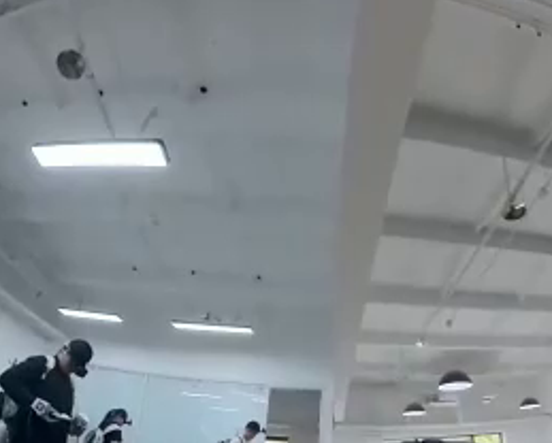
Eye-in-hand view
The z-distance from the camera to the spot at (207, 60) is 2658 millimetres.
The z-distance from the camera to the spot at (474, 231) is 3433 millimetres.
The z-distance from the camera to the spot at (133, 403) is 5335 millimetres.
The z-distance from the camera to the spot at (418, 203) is 3370 millimetres.
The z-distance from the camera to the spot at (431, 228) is 3530 millimetres.
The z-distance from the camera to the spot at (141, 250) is 5045 millimetres.
